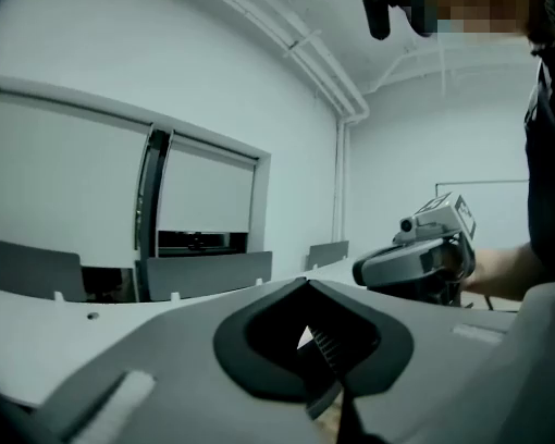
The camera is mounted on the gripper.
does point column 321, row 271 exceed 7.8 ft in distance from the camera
No.
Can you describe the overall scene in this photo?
This is a wide-angle, slightly green-tinted view of a room with pale walls, window blinds and white pipes running along the ceiling. Low grey panels stand along the edge of a white surface, and a dark angular object is in the foreground. On the right, a person's arm is next to a handheld device with a boxy grey and black body.
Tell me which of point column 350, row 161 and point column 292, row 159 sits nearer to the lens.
In the comparison between point column 350, row 161 and point column 292, row 159, the closer to the camera is point column 292, row 159.
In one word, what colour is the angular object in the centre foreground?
Black
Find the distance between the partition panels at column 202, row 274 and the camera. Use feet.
The estimated depth of the partition panels at column 202, row 274 from the camera is 3.1 ft.
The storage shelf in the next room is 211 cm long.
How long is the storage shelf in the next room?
It is 211 cm long.
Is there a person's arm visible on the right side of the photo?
Yes, part of a bare arm is visible on the right.
